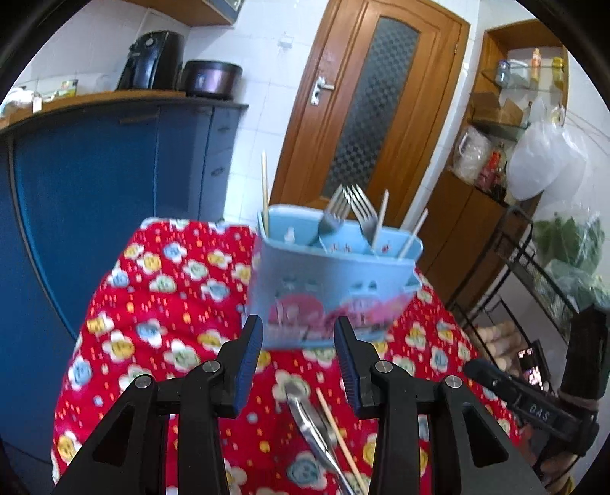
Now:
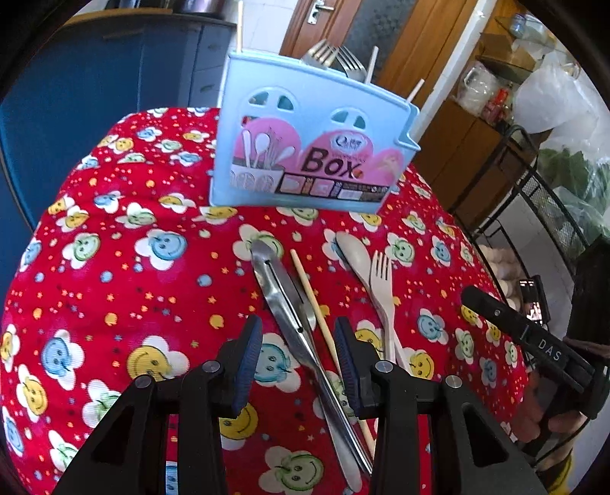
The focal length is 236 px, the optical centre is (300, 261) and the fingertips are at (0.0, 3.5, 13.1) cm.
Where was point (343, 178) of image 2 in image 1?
[357, 325]
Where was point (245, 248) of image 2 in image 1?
[281, 391]
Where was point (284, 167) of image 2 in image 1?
[310, 324]
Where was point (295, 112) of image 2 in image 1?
[320, 288]
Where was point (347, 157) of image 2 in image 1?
[360, 313]
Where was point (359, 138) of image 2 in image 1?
[371, 299]
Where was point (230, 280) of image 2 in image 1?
[272, 416]
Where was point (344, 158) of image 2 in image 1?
[358, 314]
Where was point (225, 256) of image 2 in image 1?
[266, 398]
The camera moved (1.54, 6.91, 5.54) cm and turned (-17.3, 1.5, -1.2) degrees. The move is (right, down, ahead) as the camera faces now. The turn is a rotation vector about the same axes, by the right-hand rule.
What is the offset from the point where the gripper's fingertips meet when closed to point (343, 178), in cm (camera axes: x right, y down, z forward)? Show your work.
Same point in image 1: (357, 325)
Lens distortion: too large to triangulate
Depth ≈ 20.3 cm
Right of the camera ≈ 3.9 cm
Down from the camera ≈ -7.6 cm
Offset = (right, down, depth) − fingertips = (3.9, -7.6, 20.3) − (0.0, 3.5, 13.1) = (3.9, -11.1, 7.2) cm
Would closing now pinch that exact spot? no
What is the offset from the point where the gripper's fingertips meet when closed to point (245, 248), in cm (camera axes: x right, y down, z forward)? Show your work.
Same point in image 1: (281, 391)
Lens distortion: too large to triangulate
Depth ≈ 17.4 cm
Right of the camera = (x − centre x) × depth ÷ focal length = (245 − 300) × 17.4 ÷ 236 = -4.1 cm
Down from the camera = (y − centre y) × depth ÷ focal length = (248 − 261) × 17.4 ÷ 236 = -1.0 cm
Offset = (right, down, depth) − fingertips = (-4.1, -1.0, 17.4) − (0.0, 3.5, 13.1) = (-4.1, -4.5, 4.3) cm
Would closing now pinch that exact spot? no
